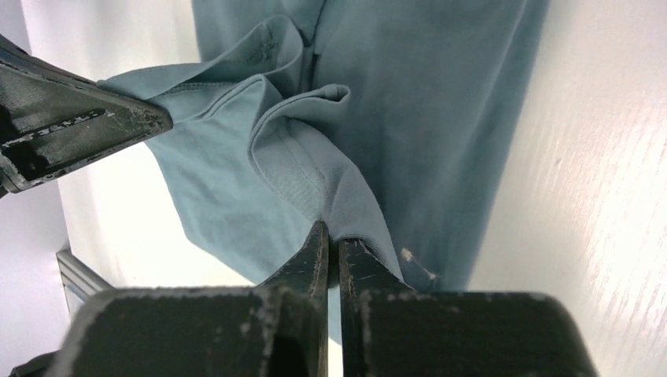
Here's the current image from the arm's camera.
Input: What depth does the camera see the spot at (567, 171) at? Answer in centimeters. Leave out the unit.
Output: 16.1
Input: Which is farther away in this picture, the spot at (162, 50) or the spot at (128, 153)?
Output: spot at (128, 153)
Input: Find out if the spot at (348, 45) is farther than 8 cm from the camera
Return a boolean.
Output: true
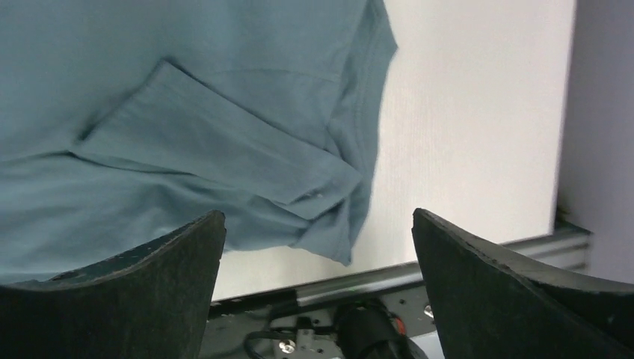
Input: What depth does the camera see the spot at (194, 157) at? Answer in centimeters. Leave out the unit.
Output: 28.8
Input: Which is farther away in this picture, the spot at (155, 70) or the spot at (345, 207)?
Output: spot at (345, 207)
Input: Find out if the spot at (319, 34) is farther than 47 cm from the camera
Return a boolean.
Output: false
